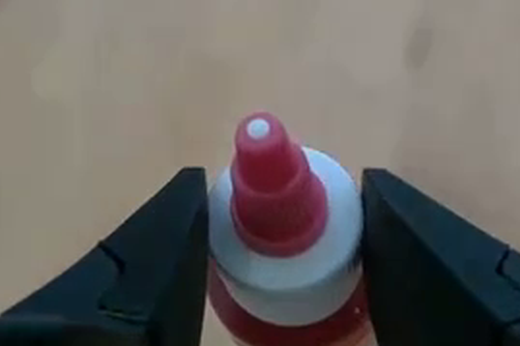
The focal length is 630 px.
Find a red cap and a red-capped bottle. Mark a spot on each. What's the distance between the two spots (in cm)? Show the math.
Red cap: at (279, 207), depth ≈ 9.2 cm
Red-capped bottle: at (287, 294), depth ≈ 9.4 cm
Gap across the image ≈ 1.4 cm
Depth gap = 9.4 - 9.2 = 0.2 cm
Total distance = √(gap across the image² + depth gap²) = √(1.4² + 0.2²) = 1.4 cm
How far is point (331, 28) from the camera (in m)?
0.281
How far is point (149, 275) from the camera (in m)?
0.068
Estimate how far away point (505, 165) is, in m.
0.226
